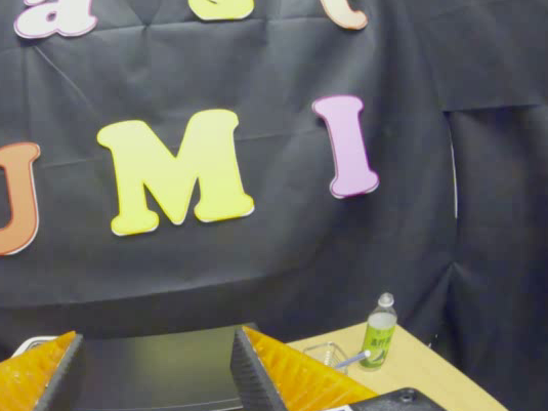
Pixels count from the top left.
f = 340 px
Quick one: depth of the spot at (168, 75)? No need to be exact. Say it as you would aloud.
Answer:
seventy-seven centimetres
Let me know whether the spot at (259, 314) is farther from the camera than 36 centimetres.
Answer:
yes
I'd like to know the distance between the spot at (34, 153) and the small plastic bottle at (377, 332). No need to be exact. Say it as you would aloud.
Answer:
eighty-seven centimetres
I'm wondering how far the spot at (117, 99) is from the spot at (168, 75). No need to be exact. Say it as you would aloud.
Answer:
fifteen centimetres
Give the depth of the spot at (2, 388) relative to the camera. No need to be exact. Say it as you would aloud.
Answer:
six centimetres
